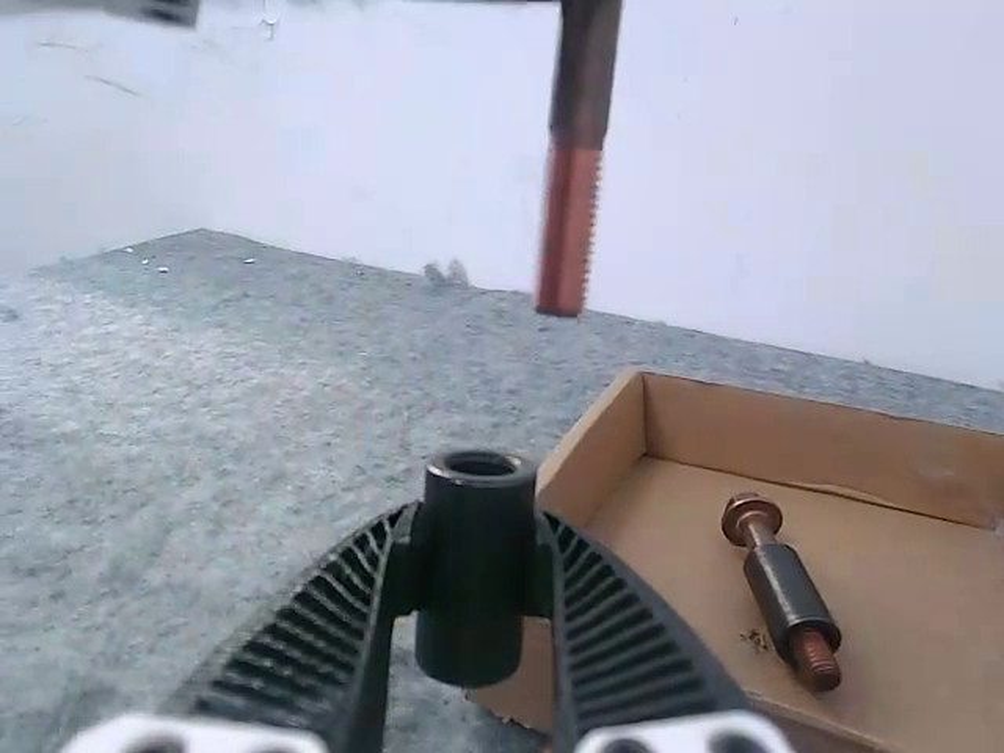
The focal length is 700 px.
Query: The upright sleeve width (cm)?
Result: 1.9 cm
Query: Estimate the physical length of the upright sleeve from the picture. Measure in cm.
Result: 3.9 cm
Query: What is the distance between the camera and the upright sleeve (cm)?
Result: 11.5 cm
